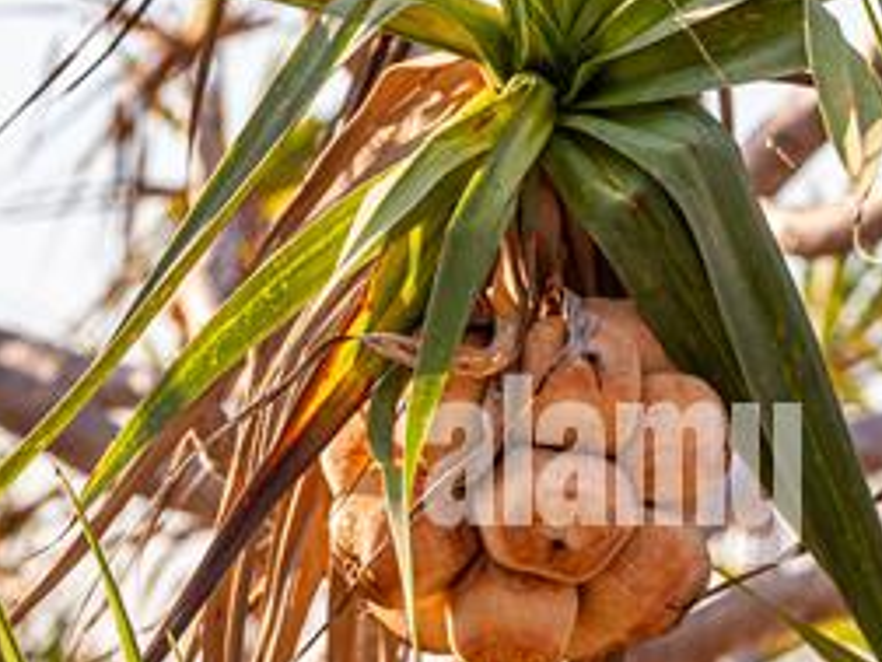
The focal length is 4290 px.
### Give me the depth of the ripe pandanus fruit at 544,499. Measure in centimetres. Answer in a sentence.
In this image, the depth of the ripe pandanus fruit at 544,499 is roughly 199.3 cm.

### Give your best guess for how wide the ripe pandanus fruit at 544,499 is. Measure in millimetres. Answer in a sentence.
The ripe pandanus fruit at 544,499 measures 185 mm across.

